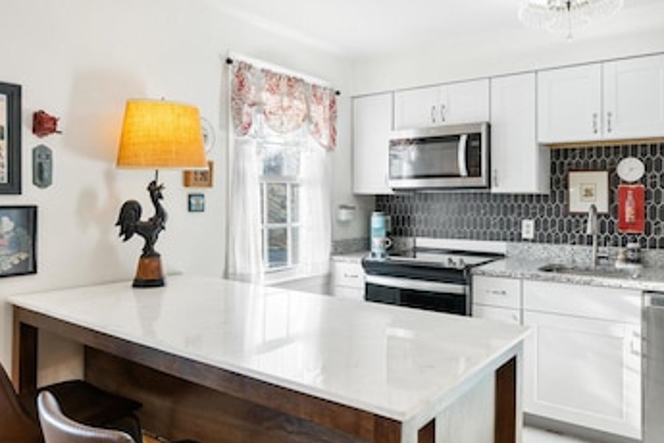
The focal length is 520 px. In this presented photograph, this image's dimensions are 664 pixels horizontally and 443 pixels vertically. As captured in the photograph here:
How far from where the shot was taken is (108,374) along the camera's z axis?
2.48m

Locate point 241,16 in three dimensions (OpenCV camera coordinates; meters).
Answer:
(-0.53, -1.24, 3.14)

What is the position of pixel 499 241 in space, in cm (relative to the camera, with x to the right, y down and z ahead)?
(124, 14, 371)

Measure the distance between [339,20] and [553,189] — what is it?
5.91 ft

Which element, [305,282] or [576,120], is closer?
[576,120]

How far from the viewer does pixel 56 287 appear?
7.95ft

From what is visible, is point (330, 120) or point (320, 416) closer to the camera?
point (320, 416)

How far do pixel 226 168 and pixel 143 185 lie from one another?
0.52 meters

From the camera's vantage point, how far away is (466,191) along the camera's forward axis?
3650 mm

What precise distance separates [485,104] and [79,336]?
8.84 ft

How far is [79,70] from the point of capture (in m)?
2.44

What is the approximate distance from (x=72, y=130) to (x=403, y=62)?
2345 mm

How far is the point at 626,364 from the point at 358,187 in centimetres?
225

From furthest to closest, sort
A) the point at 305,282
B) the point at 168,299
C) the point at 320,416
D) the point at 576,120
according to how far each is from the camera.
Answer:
the point at 305,282 > the point at 576,120 > the point at 168,299 > the point at 320,416

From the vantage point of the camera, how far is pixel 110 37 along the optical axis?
255 cm

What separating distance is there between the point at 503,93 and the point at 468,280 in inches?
50.0

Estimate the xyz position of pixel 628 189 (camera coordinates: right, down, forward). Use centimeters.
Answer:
(186, -20, 306)

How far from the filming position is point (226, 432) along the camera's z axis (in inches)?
78.4

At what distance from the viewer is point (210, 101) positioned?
9.82 ft

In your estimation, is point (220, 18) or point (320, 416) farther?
point (220, 18)

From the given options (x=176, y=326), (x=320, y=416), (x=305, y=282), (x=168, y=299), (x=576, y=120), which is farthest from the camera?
(x=305, y=282)

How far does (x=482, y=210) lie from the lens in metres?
3.80

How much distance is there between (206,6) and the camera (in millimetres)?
2956
